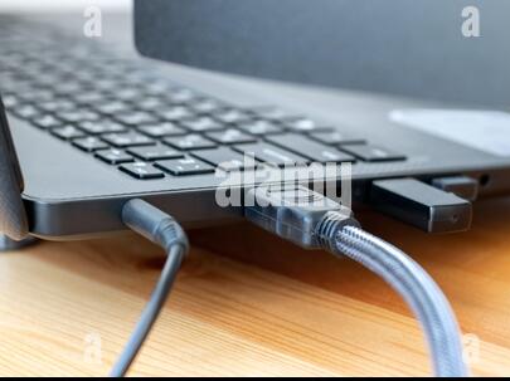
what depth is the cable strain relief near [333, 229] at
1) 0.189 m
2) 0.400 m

2

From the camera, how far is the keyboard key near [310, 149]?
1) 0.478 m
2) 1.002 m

1

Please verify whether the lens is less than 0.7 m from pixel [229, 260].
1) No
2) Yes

2

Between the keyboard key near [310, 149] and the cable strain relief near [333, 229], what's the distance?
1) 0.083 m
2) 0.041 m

1

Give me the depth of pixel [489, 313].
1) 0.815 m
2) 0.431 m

2

